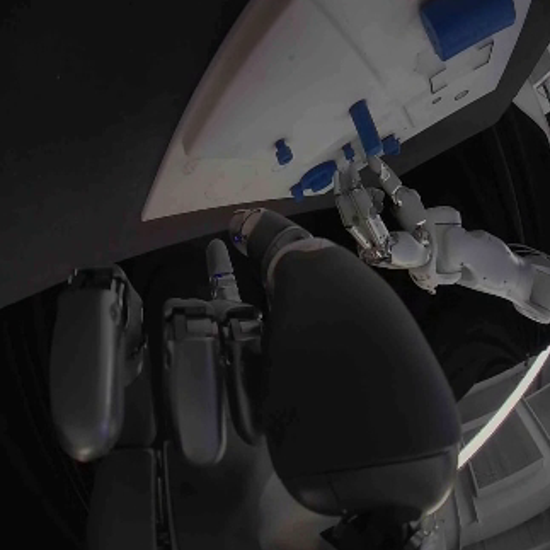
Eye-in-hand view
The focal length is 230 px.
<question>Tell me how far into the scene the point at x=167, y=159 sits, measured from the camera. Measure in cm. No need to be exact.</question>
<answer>14 cm</answer>
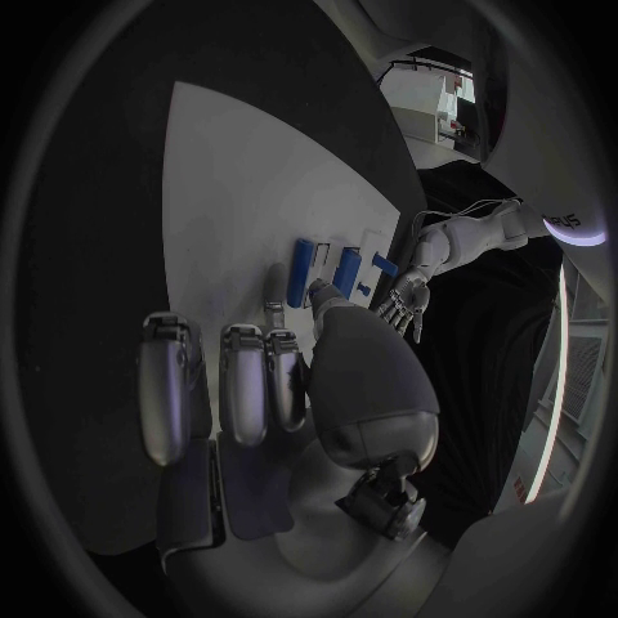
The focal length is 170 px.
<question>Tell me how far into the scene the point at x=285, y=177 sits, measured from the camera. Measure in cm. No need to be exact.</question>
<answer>11 cm</answer>
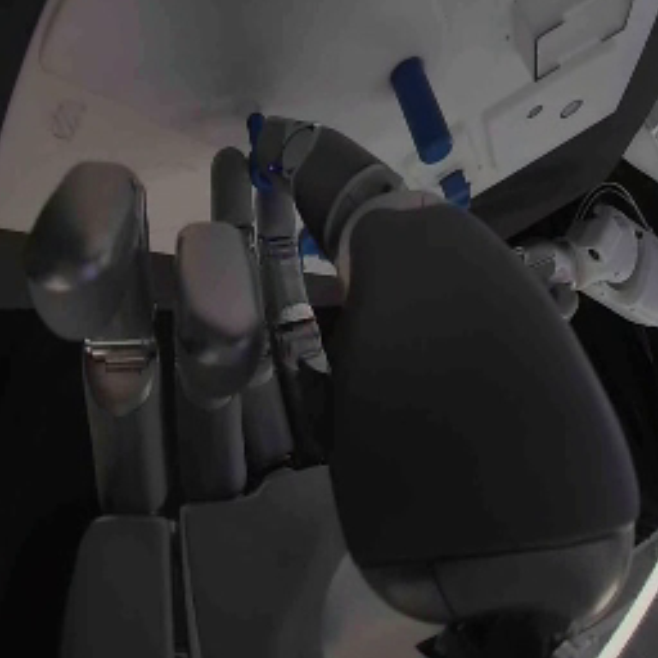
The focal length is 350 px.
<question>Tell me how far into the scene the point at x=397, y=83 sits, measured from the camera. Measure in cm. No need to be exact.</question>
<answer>13 cm</answer>
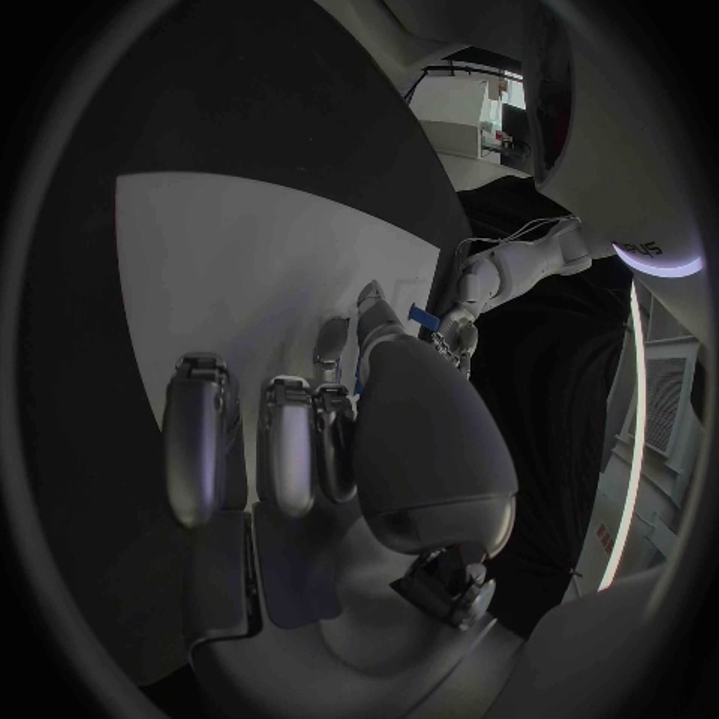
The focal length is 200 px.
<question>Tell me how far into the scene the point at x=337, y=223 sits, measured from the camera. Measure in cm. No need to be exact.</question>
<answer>13 cm</answer>
